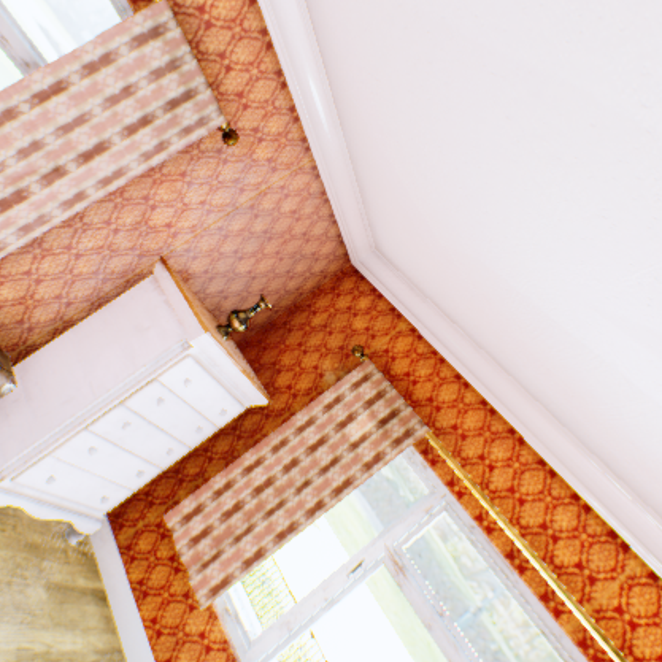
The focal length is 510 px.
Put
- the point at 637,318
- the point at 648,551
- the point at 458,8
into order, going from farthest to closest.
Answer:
the point at 648,551, the point at 637,318, the point at 458,8

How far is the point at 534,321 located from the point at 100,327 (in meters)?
2.68

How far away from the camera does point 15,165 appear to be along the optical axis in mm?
2440

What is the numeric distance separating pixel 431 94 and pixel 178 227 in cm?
190

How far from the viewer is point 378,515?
71.7 meters

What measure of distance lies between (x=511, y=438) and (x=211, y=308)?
2440 millimetres

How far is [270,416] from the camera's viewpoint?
417 centimetres

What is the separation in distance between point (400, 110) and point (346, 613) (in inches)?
1429

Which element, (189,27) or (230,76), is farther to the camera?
(230,76)

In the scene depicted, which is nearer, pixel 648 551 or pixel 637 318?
pixel 637 318

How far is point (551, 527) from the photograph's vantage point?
3.34m

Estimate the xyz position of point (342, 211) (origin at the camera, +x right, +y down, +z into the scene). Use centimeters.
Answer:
(9, -99, 408)

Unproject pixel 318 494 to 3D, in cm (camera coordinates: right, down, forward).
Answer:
(-9, 111, 369)

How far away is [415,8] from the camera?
1930mm

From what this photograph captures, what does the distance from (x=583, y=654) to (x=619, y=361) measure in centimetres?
176

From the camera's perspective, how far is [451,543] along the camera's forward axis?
68.8 meters

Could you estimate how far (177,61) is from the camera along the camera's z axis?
249 cm

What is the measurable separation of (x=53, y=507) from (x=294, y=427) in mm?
1647

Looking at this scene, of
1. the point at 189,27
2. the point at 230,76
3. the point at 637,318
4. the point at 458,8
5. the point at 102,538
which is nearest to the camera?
the point at 458,8

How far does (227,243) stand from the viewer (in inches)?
145

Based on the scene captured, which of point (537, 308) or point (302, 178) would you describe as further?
point (302, 178)

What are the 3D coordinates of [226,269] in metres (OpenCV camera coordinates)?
(-0.80, -0.49, 3.86)

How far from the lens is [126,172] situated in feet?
9.07
